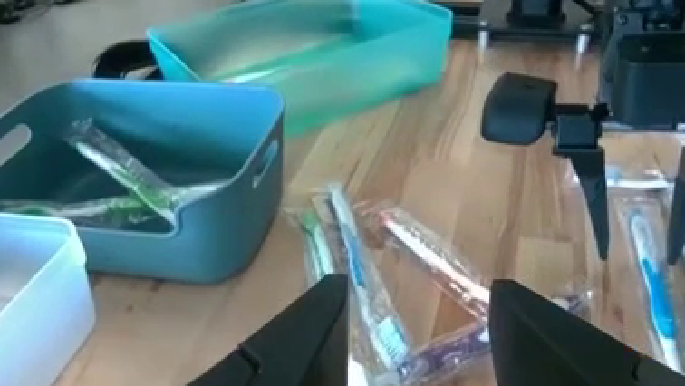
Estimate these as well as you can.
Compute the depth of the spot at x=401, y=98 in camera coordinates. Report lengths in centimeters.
Approx. 57.6 centimeters.
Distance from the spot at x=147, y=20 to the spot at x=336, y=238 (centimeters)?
Approx. 344.6 centimeters.
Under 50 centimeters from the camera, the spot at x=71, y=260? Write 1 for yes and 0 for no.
1
